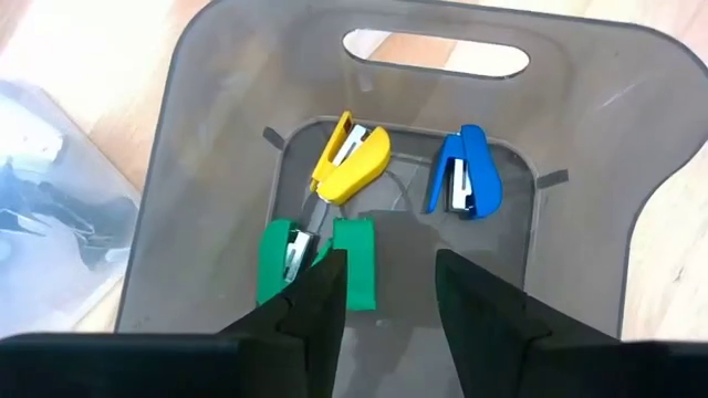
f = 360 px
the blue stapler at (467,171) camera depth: 15 centimetres
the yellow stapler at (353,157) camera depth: 15 centimetres
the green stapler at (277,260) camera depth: 15 centimetres
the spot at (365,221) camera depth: 15 centimetres
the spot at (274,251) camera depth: 15 centimetres
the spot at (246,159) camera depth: 18 centimetres
